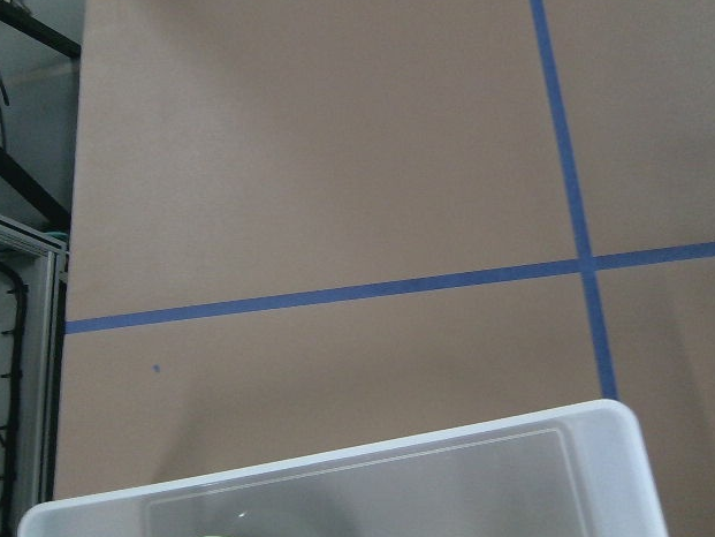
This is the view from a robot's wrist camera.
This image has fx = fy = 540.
From where the camera stands, is the spot at x=377, y=188 or the spot at x=46, y=353 closer?
spot at x=377, y=188
Determine whether the spot at x=420, y=316 is positioned at a distance of less than 30 inches from the camera. Reply YES or NO.
YES
the depth at the spot at x=502, y=323? [inches] Just the number.
14.7
For this image, determine the depth of the spot at x=251, y=384. [inches] Just the number.
15.4
Would the spot at x=640, y=299 be more than 18 inches from the camera in this shot? Reply YES or NO.
NO
Camera distance of the spot at x=177, y=391? [inches] Just the number.
15.6
